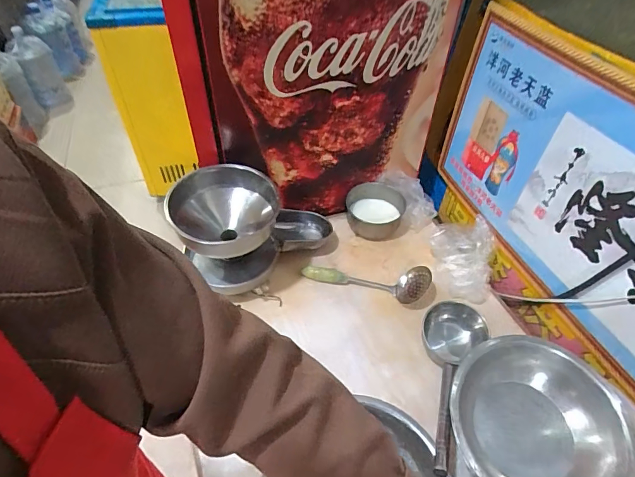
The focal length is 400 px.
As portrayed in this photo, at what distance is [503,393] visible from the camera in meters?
0.814

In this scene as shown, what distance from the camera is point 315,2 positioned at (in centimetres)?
86.1

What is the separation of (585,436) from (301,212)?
0.814 meters

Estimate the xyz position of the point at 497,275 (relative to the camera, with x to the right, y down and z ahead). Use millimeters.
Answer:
(497, 102, 1115)

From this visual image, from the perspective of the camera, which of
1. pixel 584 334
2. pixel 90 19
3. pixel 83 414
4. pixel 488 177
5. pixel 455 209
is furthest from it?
pixel 90 19

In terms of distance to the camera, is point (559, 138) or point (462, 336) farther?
point (462, 336)

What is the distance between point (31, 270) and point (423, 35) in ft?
3.267

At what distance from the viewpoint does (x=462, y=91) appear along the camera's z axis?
1.162m

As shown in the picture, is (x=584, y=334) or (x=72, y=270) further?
(x=584, y=334)

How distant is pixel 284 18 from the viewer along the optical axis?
2.789 ft

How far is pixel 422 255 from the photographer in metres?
1.142

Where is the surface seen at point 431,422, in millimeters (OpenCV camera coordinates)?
(252, 407, 895)

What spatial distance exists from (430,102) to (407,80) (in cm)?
9.9

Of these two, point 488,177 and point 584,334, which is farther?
point 488,177

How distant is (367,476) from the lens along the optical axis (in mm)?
315

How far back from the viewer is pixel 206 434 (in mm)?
297

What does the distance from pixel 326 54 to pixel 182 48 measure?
0.320 m

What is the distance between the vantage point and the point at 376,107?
105.2cm

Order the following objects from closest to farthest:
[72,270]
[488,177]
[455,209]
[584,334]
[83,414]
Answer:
[72,270] < [83,414] < [584,334] < [488,177] < [455,209]

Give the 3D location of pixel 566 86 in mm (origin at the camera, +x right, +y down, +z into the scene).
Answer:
(502, -305, 814)

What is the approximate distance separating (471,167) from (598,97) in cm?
37.6

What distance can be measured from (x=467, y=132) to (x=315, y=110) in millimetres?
426

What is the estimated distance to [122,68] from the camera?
155.4 cm
